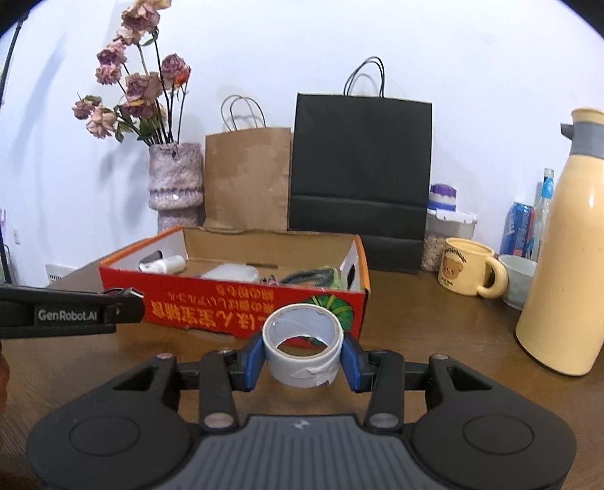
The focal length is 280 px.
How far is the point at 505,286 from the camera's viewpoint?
35.8cm

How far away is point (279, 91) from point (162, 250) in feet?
1.390

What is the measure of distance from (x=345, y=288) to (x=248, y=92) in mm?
502

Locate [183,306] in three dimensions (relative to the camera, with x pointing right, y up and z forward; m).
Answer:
(-0.131, -0.038, 0.286)

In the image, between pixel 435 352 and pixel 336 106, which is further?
pixel 336 106

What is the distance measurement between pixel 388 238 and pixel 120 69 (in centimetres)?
72.8

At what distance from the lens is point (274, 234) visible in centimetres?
47.9

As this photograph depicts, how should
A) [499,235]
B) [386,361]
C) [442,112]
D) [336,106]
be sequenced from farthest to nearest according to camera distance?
[499,235], [442,112], [336,106], [386,361]

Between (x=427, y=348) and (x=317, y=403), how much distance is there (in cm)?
14.9

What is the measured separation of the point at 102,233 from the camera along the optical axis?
762mm

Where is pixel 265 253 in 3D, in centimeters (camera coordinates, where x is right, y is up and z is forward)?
(-6.6, 3.3, 49.3)

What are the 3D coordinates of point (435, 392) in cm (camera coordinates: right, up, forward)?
(3.9, -3.5, 7.0)

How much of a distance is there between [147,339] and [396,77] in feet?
2.163

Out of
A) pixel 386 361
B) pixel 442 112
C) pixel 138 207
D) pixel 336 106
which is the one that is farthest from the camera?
pixel 138 207

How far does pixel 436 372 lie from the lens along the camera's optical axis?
0.077m

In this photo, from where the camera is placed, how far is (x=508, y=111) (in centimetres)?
44.1

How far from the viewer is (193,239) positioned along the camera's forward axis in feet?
1.647

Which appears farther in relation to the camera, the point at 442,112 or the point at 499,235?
the point at 499,235

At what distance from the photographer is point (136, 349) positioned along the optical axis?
25.5cm

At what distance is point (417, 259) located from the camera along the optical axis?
1.617 ft

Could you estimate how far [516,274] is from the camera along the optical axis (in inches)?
13.65

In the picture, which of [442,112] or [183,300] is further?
[442,112]

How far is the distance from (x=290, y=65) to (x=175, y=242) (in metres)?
0.460
